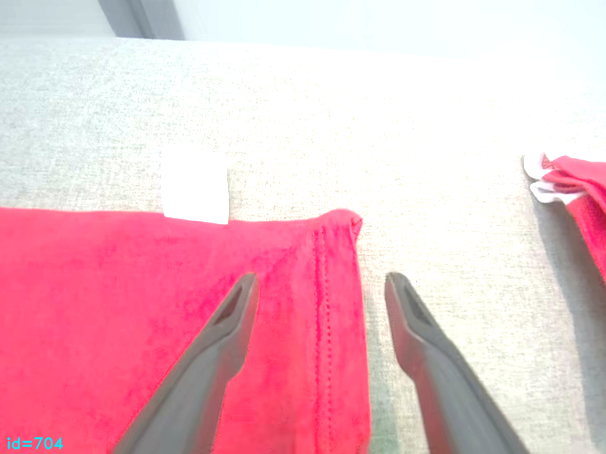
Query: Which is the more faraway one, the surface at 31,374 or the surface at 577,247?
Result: The surface at 577,247 sits farther back.
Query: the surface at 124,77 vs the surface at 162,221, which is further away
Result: The surface at 124,77, it's more distant.
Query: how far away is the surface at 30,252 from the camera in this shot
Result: Roughly 12.6 centimeters from the viewpoint.
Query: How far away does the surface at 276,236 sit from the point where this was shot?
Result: About 13.7 centimeters.
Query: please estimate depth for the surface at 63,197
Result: It's 14.3 centimeters away.
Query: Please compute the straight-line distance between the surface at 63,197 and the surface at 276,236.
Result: It comes to 9.8 centimeters.
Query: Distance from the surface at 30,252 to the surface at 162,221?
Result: 5.2 centimeters
